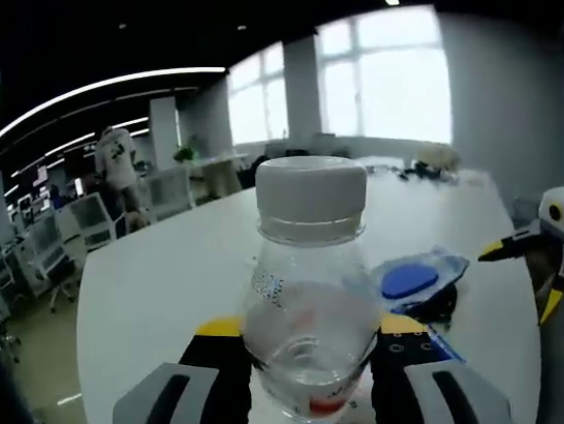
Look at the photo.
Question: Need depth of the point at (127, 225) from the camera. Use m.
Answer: 1.85 metres

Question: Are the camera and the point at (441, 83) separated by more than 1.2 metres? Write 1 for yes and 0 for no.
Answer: 1

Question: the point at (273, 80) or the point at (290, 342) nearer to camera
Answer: the point at (290, 342)

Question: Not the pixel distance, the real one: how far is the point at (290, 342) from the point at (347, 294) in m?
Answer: 0.03 metres

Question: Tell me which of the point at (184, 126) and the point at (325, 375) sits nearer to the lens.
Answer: the point at (325, 375)

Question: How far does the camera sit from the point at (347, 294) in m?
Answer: 0.07 metres

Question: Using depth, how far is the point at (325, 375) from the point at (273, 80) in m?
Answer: 3.90 metres

